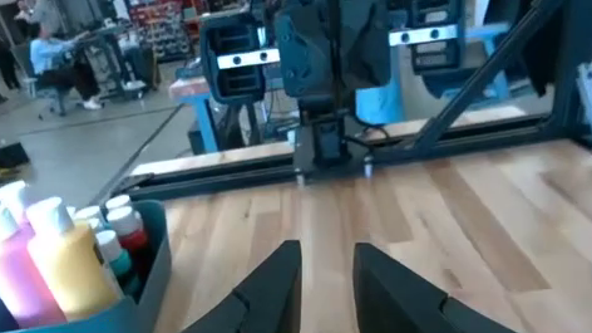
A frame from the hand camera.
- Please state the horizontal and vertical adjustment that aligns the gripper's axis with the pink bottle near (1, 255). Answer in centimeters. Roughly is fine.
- 25 centimeters left, 10 centimeters down
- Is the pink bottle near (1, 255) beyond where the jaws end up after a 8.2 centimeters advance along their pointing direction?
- yes
